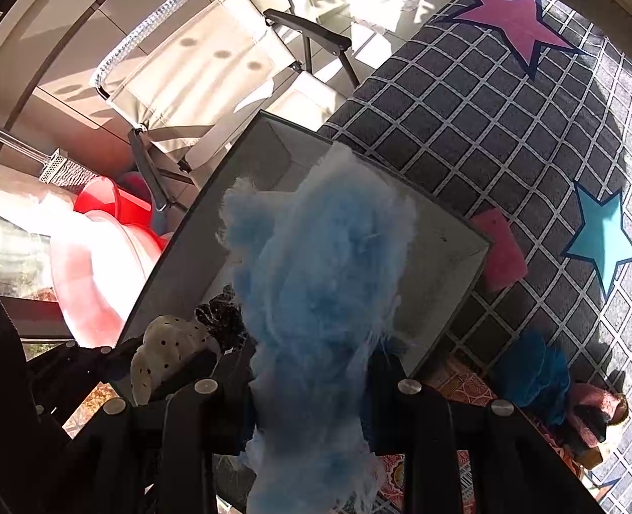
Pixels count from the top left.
how far between pixel [150, 36] and pixel [502, 348]
Give it in cm.

That's roughly 116.2 centimetres.

hey which is further back, pixel [150, 36] or pixel [146, 204]

Pixel [146, 204] is more distant.

Estimate the depth separation of pixel [99, 89] relative to pixel [440, 124]. Give it in cm.

Around 19.4 centimetres deeper.

Which has the larger distance to the camera, pixel [377, 392] or pixel [425, 211]?

Probably pixel [425, 211].

How much distance lies between pixel [146, 204] and pixel [99, 89], point to point? Give it in cm.

Straight line: 53.0 centimetres.

What's the depth to pixel [502, 348]? Give it in cm.

About 25.0 centimetres.

Give me the direct distance from pixel [425, 211] to pixel [440, 124]. Give it in cm.

Best guess: 14.2 centimetres.

